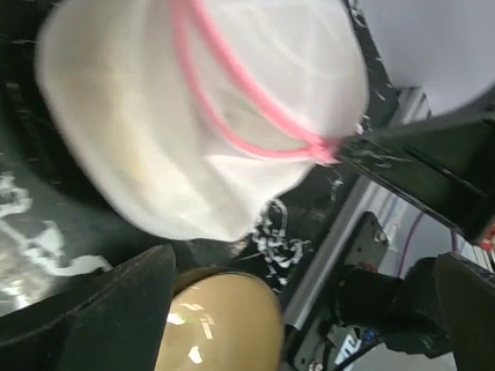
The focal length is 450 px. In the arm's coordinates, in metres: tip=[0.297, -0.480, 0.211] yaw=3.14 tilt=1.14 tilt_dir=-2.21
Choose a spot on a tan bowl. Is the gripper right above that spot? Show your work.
Tan bowl: pixel (216, 366)
Spot straight below the gripper: (52, 217)
Gap right in the image ≈ 0.104 m
Gap up in the image ≈ -0.119 m
Image right, in the arm's axes = (cos(yaw), sin(yaw)) = (cos(3.14), sin(3.14)) = (-1.000, 0.002)
Image up, in the arm's axes = (-sin(yaw), cos(yaw)) = (-0.002, -1.000)
Move = gap right × image right + gap up × image up = 0.104 × (-1.000, 0.002) + (-0.119) × (-0.002, -1.000) = (-0.104, 0.119) m
Target = tip + move = (0.297, -0.480) + (-0.104, 0.119) = (0.193, -0.361) m
Length of the move = √((-0.104)² + 0.119²) = 0.158 m
Lined up (within 0.02 m)? 0.158 ≥ 0.02, so no
